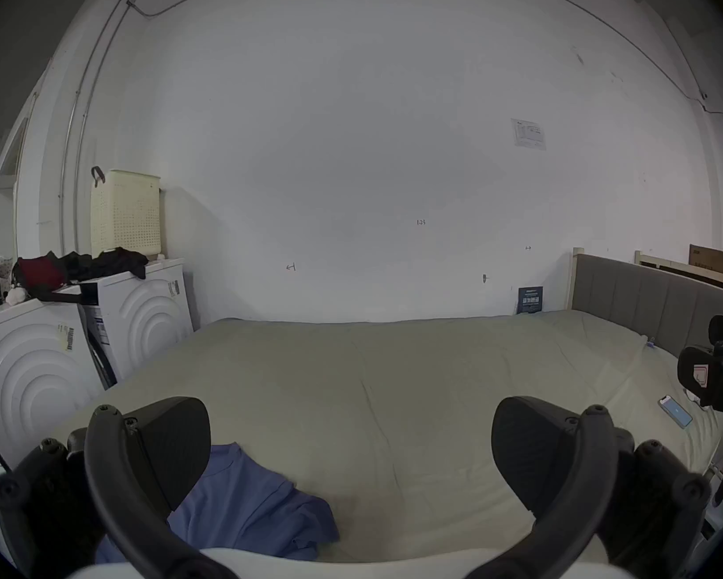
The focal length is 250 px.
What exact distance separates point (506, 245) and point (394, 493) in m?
1.215

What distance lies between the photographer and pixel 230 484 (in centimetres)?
33.2

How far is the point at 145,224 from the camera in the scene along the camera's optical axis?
38.86 inches

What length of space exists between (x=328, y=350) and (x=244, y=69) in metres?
1.579

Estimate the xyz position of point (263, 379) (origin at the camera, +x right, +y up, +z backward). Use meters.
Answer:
(-0.294, -0.274, -0.691)

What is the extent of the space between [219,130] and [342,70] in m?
0.743

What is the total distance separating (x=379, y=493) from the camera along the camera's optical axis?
34.3 centimetres

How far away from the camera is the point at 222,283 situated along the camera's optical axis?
1250mm

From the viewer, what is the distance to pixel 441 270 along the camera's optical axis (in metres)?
1.196

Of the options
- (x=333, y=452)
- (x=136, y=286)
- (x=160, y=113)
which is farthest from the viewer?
(x=160, y=113)

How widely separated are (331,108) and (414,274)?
36.70 inches

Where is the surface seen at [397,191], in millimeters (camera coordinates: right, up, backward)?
(174, 459, -1118)

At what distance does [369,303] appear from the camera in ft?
4.073

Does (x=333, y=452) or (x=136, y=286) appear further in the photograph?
(x=136, y=286)

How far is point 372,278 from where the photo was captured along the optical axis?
3.979 feet

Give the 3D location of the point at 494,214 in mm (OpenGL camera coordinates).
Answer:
(676, 373, -1124)

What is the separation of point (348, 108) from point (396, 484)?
4.629 feet

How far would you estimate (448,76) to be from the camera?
0.959 meters

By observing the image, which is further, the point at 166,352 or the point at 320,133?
the point at 320,133

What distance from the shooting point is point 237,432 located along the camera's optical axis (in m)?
0.467

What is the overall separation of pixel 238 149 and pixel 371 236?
0.849 meters

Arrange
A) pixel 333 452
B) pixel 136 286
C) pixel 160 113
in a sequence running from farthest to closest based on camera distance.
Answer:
pixel 160 113 > pixel 136 286 > pixel 333 452

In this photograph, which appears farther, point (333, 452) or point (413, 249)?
point (413, 249)
